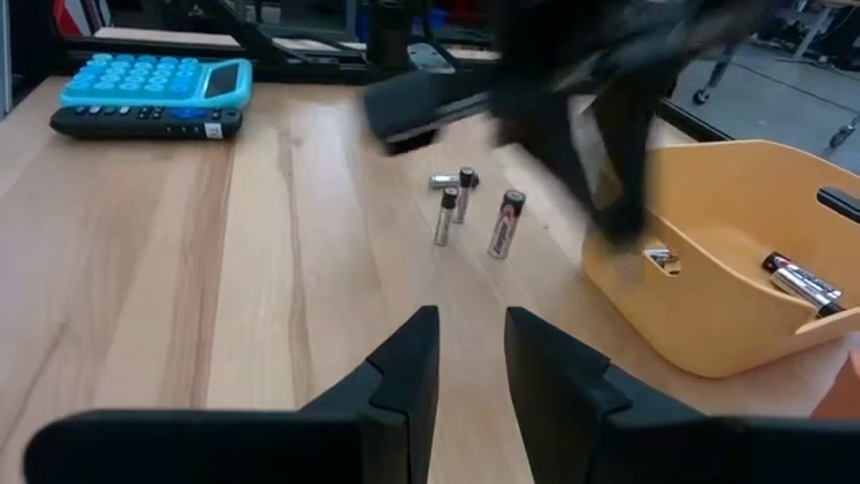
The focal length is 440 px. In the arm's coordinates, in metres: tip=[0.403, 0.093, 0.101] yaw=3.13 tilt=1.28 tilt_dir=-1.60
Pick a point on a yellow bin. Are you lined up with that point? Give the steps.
Yellow bin: at (802, 281)
Spot straight below the gripper: below the image
Gap right in the image ≈ 0.262 m
Gap up in the image ≈ 0.153 m
Image right, in the arm's axes = (cos(yaw), sin(yaw)) = (cos(3.13), sin(3.13)) = (-1.000, 0.012)
Image up, in the arm's axes = (-sin(yaw), cos(yaw)) = (-0.012, -1.000)
Move = gap right × image right + gap up × image up = 0.262 × (-1.000, 0.012) + 0.153 × (-0.012, -1.000) = (-0.264, -0.150) m
New position = tip + move = (0.403, 0.093) + (-0.264, -0.150) = (0.139, -0.057) m
Distance to move = √((-0.264)² + (-0.150)²) = 0.304 m
Lined up (within 0.02 m)? 0.304 ≥ 0.02, so no
